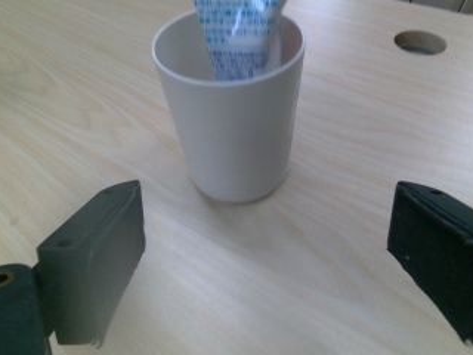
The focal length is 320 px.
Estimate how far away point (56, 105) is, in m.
0.295
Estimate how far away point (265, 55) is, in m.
0.136
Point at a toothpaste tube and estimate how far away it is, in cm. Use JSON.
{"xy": [238, 21], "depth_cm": 13.0}
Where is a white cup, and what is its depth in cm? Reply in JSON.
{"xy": [234, 114], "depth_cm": 14.8}
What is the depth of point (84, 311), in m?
0.066
